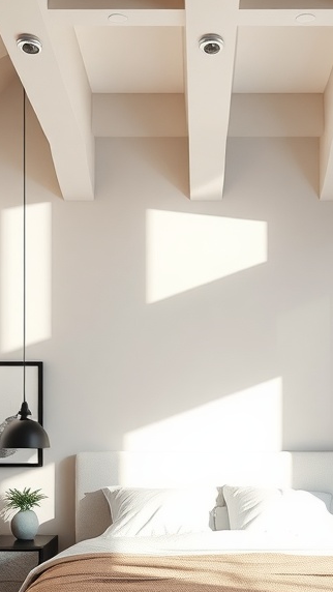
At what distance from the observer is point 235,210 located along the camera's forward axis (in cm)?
513

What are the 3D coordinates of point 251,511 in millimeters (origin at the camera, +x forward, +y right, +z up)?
(4387, 449, -1138)

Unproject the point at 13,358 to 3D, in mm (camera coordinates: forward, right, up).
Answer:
(5093, -911, -376)

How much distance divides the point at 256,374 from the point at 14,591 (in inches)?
72.0

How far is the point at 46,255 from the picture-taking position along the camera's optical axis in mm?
5159

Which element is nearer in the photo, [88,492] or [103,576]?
[103,576]

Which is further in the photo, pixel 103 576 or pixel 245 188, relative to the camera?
pixel 245 188

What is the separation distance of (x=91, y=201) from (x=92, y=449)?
58.7 inches

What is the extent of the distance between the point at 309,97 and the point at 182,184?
916 millimetres

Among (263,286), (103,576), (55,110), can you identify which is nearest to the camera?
(103,576)

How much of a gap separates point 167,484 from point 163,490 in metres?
0.20

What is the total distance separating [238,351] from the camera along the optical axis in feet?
16.5

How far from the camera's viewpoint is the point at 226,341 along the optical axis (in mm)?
5036

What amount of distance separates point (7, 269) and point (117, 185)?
0.83 metres

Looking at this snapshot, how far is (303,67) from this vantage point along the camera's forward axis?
4.72 meters

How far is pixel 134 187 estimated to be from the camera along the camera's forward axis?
5.17m

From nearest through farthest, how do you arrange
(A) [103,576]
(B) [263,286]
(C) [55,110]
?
(A) [103,576] → (C) [55,110] → (B) [263,286]

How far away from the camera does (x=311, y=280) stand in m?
5.06

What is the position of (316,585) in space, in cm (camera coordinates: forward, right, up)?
(300, 55, -105)

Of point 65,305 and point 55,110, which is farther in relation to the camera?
point 65,305

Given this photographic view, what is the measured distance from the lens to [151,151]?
17.0 feet

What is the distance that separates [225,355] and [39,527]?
4.93ft

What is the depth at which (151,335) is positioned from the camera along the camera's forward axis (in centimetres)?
506
